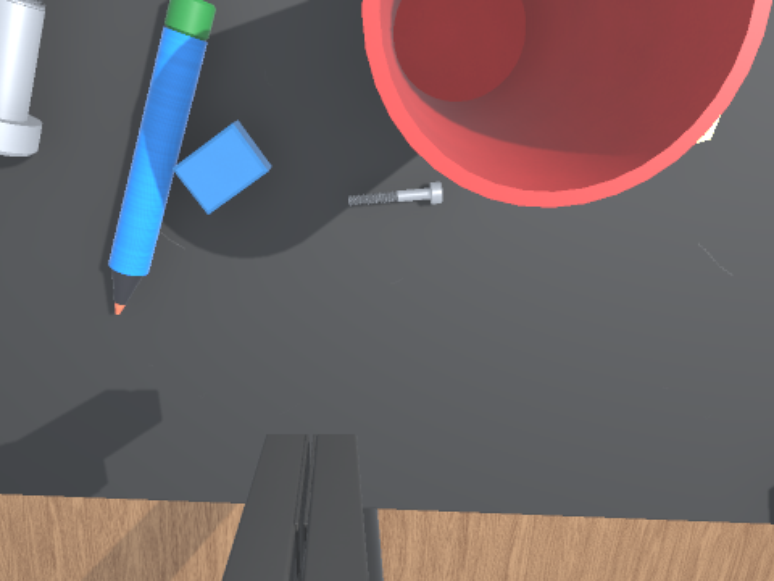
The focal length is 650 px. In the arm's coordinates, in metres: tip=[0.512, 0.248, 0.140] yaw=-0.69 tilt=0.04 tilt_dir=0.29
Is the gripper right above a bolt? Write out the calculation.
Bolt: pixel (402, 196)
Going straight down, the gripper lands at: (323, 294)
Error right in the image: about 0.029 m
Error up in the image: about 0.039 m
Image right, in the arm's axes = (cos(yaw), sin(yaw)) = (cos(-0.69), sin(-0.69)) = (0.771, -0.637)
Image up, in the arm's axes = (-sin(yaw), cos(yaw)) = (0.637, 0.771)
Move = error right * image right + error up * image up = 0.029 * (0.771, -0.637) + 0.039 * (0.637, 0.771) = (0.047, 0.012) m
Goal = tip + move = (0.512, 0.248) + (0.047, 0.012) = (0.559, 0.260) m
Distance to move = sqrt(0.047^2 + 0.012^2) = 0.049 m
Lined up (within 0.02 m)? 0.049 >= 0.02, so no
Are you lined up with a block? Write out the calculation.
Block: pixel (223, 167)
Going straight down, the gripper lands at: (323, 294)
Error right in the image: about -0.033 m
Error up in the image: about 0.051 m
Image right, in the arm's axes = (cos(yaw), sin(yaw)) = (cos(-0.69), sin(-0.69)) = (0.771, -0.637)
Image up, in the arm's axes = (-sin(yaw), cos(yaw)) = (0.637, 0.771)
Move = error right * image right + error up * image up = -0.033 * (0.771, -0.637) + 0.051 * (0.637, 0.771) = (0.007, 0.060) m
Goal = tip + move = (0.512, 0.248) + (0.007, 0.060) = (0.519, 0.308) m
Distance to move = sqrt(0.007^2 + 0.060^2) = 0.060 m
Lined up (within 0.02 m)? 0.060 >= 0.02, so no
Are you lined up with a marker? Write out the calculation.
Marker: pixel (158, 142)
Going straight down, the gripper lands at: (323, 294)
Error right in the image: about -0.053 m
Error up in the image: about 0.059 m
Image right, in the arm's axes = (cos(yaw), sin(yaw)) = (cos(-0.69), sin(-0.69)) = (0.771, -0.637)
Image up, in the arm's axes = (-sin(yaw), cos(yaw)) = (0.637, 0.771)
Move = error right * image right + error up * image up = -0.053 * (0.771, -0.637) + 0.059 * (0.637, 0.771) = (-0.003, 0.079) m
Goal = tip + move = (0.512, 0.248) + (-0.003, 0.079) = (0.509, 0.327) m
Distance to move = sqrt((-0.003)^2 + 0.079^2) = 0.079 m
Lined up (within 0.02 m)? 0.079 >= 0.02, so no
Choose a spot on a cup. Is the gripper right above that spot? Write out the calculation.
Cup: pixel (558, 87)
Going straight down, the gripper lands at: (323, 294)
Error right in the image: about 0.066 m
Error up in the image: about 0.077 m
Image right, in the arm's axes = (cos(yaw), sin(yaw)) = (cos(-0.69), sin(-0.69)) = (0.771, -0.637)
Image up, in the arm's axes = (-sin(yaw), cos(yaw)) = (0.637, 0.771)
Move = error right * image right + error up * image up = 0.066 * (0.771, -0.637) + 0.077 * (0.637, 0.771) = (0.100, 0.017) m
Goal = tip + move = (0.512, 0.248) + (0.100, 0.017) = (0.612, 0.265) m
Distance to move = sqrt(0.100^2 + 0.017^2) = 0.101 m
Lined up (within 0.02 m)? 0.101 >= 0.02, so no
